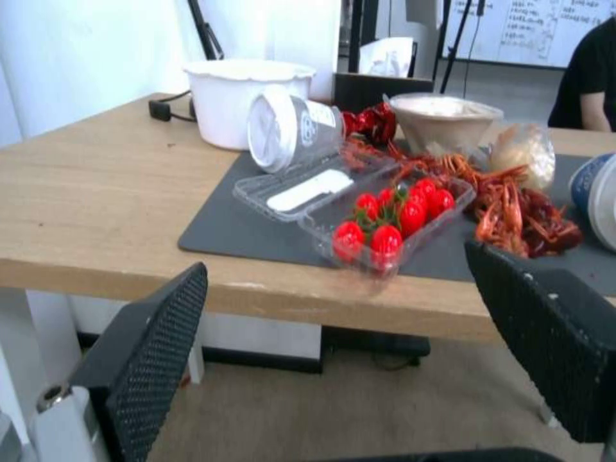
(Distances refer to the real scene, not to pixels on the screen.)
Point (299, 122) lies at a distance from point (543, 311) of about 34.7 cm.
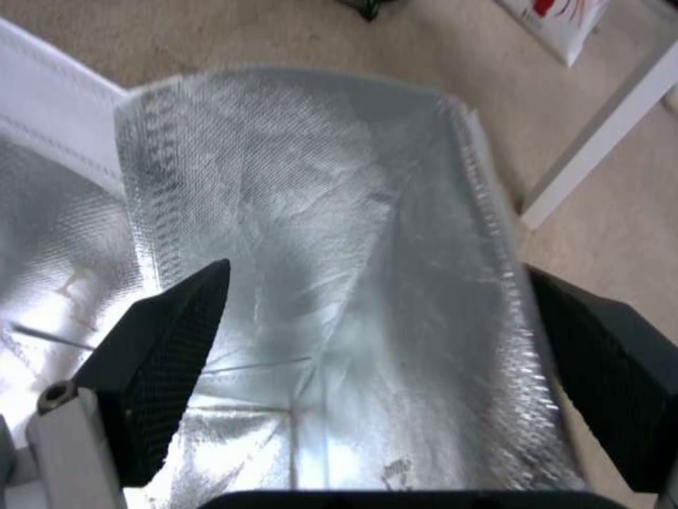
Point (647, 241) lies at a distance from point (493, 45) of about 48.8 cm.
